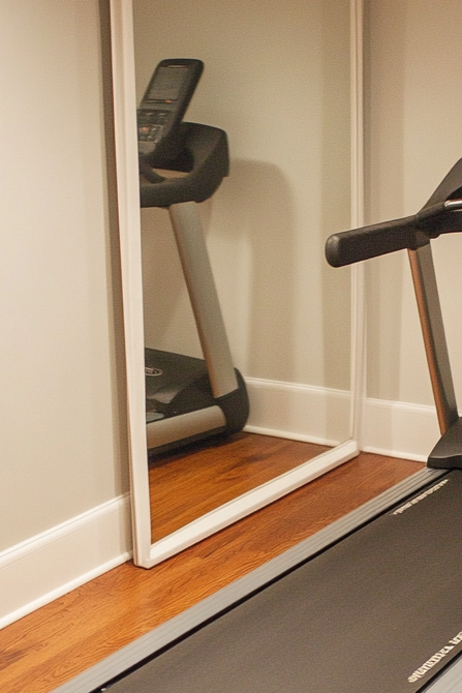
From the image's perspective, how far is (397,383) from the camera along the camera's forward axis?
4.66 m

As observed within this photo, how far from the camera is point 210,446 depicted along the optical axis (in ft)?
13.2

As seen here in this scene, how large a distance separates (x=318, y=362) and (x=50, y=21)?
1.63 metres

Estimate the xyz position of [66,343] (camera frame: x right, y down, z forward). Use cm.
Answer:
(-44, -1, 346)

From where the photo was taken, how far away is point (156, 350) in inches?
145

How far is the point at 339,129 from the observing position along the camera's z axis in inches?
173

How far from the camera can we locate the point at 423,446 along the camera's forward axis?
461 centimetres

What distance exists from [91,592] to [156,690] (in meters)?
0.90

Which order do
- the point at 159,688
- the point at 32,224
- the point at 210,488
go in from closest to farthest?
the point at 159,688, the point at 32,224, the point at 210,488

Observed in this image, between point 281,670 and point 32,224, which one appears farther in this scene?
point 32,224

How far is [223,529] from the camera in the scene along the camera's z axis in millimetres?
3952

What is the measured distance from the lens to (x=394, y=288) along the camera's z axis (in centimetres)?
459

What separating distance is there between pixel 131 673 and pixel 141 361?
3.45ft

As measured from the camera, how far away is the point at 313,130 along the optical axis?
14.0 feet

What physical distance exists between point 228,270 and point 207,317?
17 cm

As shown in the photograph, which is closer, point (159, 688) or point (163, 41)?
point (159, 688)

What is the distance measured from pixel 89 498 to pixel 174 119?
1.09m

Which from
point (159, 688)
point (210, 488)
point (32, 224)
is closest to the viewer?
point (159, 688)

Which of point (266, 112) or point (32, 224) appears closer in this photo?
point (32, 224)

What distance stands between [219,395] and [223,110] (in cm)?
88

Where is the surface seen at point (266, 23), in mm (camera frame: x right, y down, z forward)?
(109, -993, 3956)

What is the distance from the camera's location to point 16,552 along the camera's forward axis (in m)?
3.36

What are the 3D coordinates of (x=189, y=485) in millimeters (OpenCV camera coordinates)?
(-126, 427, 3919)
